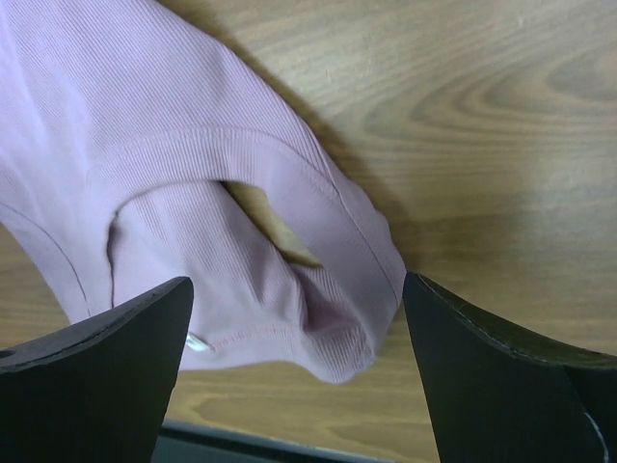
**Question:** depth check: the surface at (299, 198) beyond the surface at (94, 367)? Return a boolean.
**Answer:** True

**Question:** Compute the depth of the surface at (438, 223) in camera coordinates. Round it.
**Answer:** About 6 inches from the camera.

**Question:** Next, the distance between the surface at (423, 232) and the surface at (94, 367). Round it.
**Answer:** Roughly 5 inches in a straight line.

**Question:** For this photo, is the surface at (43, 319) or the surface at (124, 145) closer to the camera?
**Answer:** Going with the surface at (124, 145).

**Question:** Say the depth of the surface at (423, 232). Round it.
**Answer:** Close to 6 inches.

